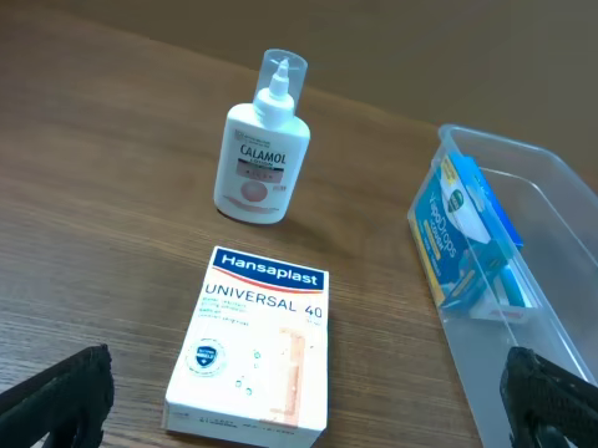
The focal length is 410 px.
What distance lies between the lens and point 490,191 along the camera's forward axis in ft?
1.06

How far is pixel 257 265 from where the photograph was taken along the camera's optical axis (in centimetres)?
26.5

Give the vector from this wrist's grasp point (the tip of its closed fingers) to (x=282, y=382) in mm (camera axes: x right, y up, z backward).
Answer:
(-10, -50, -118)

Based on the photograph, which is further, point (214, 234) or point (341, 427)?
point (214, 234)

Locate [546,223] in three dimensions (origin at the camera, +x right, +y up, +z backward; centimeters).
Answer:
(23.6, 0.1, -37.8)

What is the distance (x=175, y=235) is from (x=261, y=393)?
6.16 inches

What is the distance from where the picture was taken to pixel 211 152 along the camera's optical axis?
411 millimetres

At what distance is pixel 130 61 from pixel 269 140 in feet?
1.05

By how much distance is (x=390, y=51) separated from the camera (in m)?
0.56

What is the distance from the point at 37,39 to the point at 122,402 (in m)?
0.47

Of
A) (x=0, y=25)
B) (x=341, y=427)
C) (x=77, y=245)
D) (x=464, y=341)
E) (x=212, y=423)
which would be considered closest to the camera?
(x=212, y=423)

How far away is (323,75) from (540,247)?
1.213 feet

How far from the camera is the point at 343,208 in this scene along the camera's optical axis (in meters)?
0.40

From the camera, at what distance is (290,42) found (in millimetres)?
562

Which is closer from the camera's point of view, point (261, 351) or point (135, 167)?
point (261, 351)

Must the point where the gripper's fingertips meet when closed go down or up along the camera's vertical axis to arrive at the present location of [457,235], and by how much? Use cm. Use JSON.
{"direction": "up", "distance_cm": 2.4}

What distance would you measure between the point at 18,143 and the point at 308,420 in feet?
1.08

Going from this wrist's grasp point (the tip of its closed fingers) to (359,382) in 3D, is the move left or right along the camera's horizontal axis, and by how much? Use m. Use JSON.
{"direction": "right", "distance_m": 0.039}

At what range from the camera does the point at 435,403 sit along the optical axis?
269 millimetres

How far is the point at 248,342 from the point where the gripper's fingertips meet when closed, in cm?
13.6

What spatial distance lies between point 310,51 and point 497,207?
0.37 m

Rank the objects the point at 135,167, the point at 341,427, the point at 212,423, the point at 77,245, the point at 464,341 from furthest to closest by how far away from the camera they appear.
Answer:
1. the point at 135,167
2. the point at 464,341
3. the point at 77,245
4. the point at 341,427
5. the point at 212,423

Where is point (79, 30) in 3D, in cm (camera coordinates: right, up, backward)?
(-28.8, 25.4, -53.3)

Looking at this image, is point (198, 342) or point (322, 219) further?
point (322, 219)

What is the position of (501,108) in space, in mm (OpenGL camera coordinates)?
(299, 170, -586)

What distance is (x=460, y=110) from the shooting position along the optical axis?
0.59m

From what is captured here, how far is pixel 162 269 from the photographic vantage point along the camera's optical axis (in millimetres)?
293
